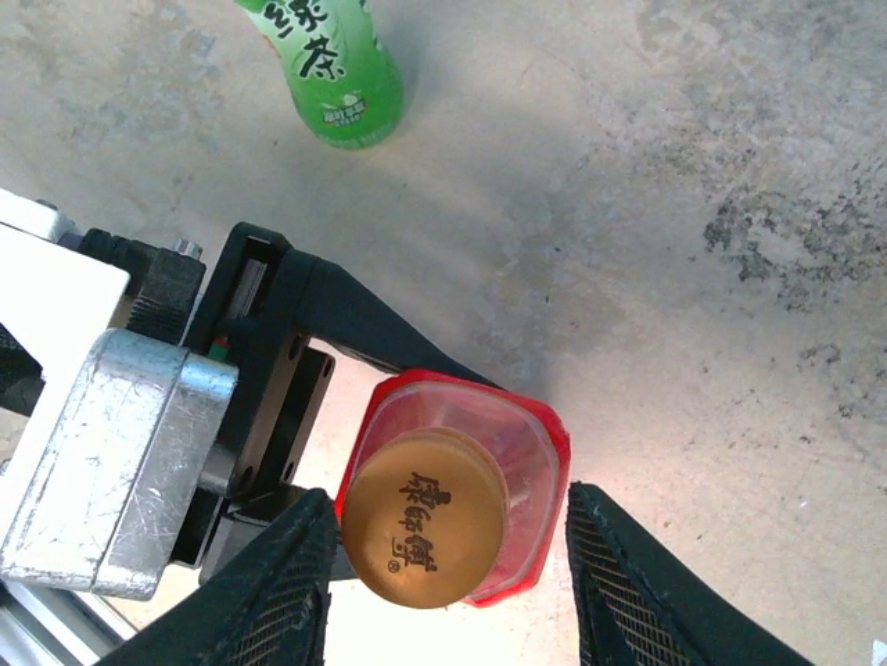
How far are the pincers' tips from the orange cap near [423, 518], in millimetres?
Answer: Approximately 6 millimetres.
